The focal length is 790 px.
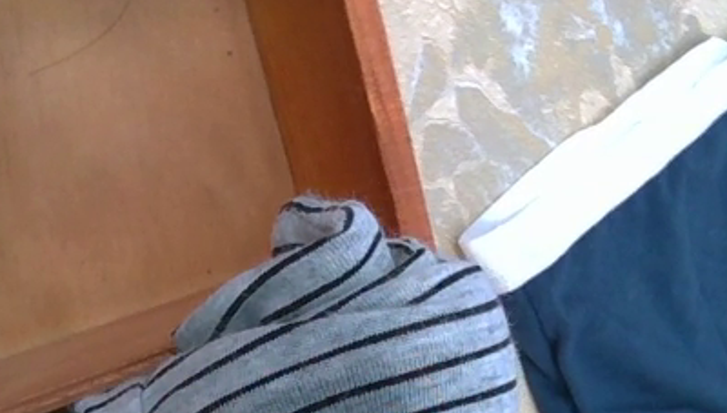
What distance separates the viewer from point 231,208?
7.24 inches

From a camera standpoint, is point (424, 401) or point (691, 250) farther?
point (691, 250)

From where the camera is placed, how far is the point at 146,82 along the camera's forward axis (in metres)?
0.18

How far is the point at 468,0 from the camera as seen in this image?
0.717 ft

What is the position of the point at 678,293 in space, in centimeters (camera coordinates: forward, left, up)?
(24.6, -10.0, -2.8)

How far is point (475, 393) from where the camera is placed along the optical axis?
105 mm

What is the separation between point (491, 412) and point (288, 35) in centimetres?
9.9

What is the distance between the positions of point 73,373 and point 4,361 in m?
0.03

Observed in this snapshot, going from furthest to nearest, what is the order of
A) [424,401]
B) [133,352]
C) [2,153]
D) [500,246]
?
[500,246] → [2,153] → [133,352] → [424,401]

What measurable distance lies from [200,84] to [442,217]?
0.237ft

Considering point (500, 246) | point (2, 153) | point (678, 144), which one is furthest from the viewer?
point (678, 144)

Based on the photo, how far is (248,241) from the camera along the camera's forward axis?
18.6 cm

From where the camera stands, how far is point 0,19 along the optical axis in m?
0.16

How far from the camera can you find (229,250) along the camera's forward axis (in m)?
0.18

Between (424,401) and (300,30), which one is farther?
(300,30)

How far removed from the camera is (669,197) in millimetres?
246

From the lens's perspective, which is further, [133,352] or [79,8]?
[79,8]

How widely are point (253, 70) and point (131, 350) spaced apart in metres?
0.08

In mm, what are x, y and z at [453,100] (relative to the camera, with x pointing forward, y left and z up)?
(215, -24, 28)

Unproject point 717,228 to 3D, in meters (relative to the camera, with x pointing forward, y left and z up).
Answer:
(0.259, -0.117, -0.007)

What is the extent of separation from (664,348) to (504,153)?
3.13 inches

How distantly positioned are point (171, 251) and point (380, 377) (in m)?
0.09

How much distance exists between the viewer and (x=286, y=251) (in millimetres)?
113
